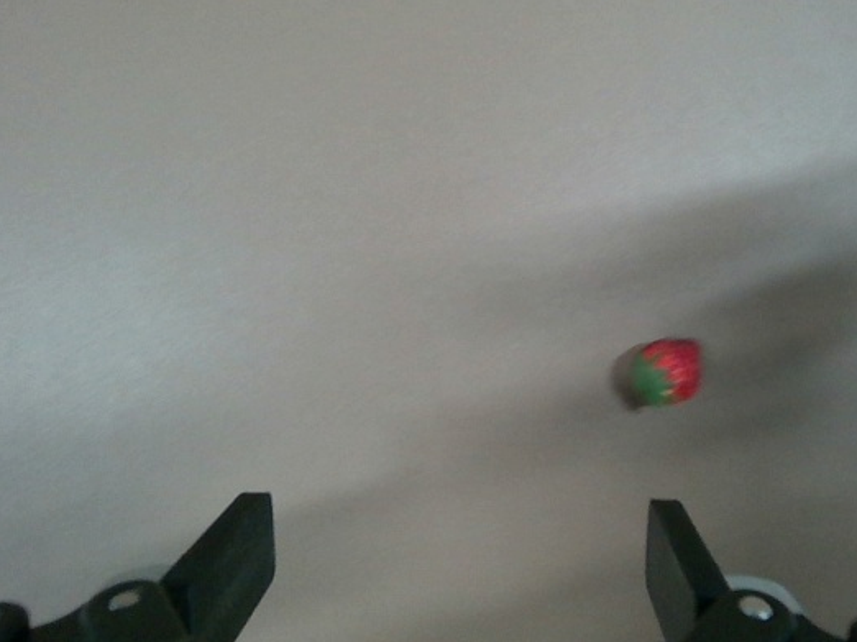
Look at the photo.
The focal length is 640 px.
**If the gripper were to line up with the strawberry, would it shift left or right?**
right

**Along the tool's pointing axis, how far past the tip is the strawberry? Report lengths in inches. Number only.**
5.3

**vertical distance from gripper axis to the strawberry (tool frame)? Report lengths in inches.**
0.6 up

